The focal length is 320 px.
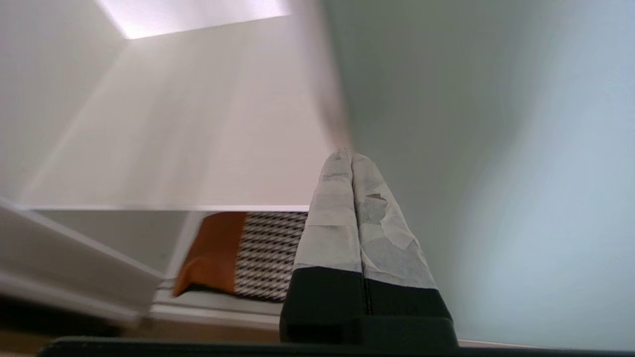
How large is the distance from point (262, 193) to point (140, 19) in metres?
0.609

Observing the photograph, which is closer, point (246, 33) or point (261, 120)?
point (261, 120)

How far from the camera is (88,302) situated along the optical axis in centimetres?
76.4

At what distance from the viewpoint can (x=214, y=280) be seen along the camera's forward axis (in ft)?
2.598

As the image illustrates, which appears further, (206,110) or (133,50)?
(133,50)

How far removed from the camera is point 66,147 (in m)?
0.628

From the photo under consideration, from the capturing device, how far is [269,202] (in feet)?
1.473

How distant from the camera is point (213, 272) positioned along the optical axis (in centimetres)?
78.9

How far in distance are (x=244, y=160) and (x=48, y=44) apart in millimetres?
497

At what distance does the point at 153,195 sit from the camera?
1.660 feet

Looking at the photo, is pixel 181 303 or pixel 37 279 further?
pixel 181 303

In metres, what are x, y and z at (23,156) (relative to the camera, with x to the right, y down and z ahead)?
(-0.555, -0.045, 0.596)

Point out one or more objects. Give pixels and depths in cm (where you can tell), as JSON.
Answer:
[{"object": "bag", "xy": [248, 253], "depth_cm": 78.1}, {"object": "door", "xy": [496, 173]}]

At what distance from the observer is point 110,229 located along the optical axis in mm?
768

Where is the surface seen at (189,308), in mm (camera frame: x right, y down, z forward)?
(-360, 355, 886)

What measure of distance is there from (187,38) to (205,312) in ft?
2.315

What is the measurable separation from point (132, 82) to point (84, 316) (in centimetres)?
67.5

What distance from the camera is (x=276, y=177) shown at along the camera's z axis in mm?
468
